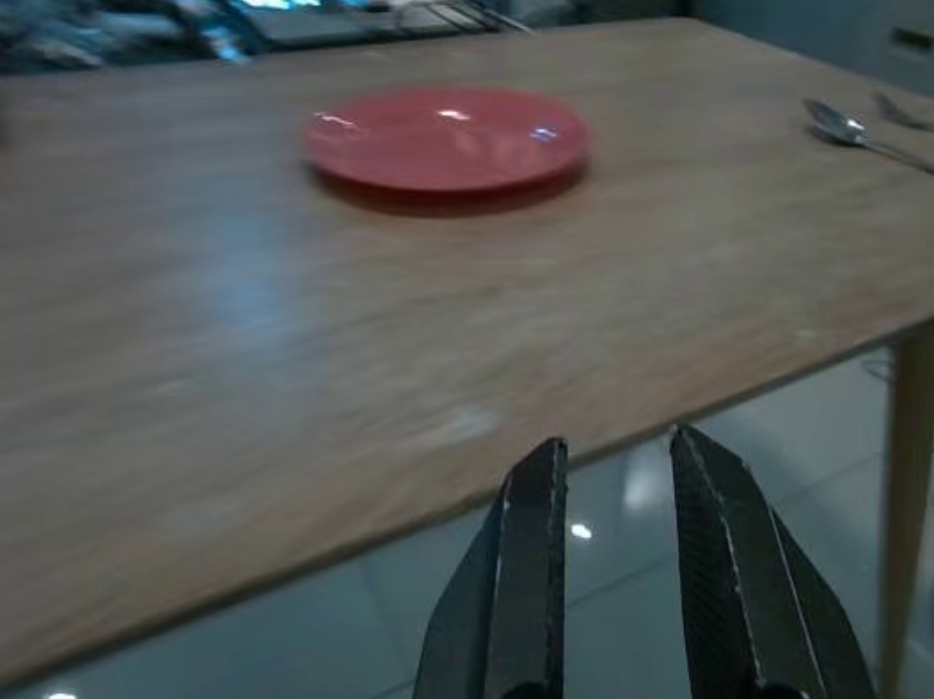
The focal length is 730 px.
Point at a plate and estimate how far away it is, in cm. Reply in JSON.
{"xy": [503, 146], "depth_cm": 52.7}
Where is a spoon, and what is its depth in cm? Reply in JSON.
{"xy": [833, 126], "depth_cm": 57.0}
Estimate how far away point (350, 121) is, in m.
0.552
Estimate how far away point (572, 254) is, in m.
0.409
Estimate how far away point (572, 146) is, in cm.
51.1
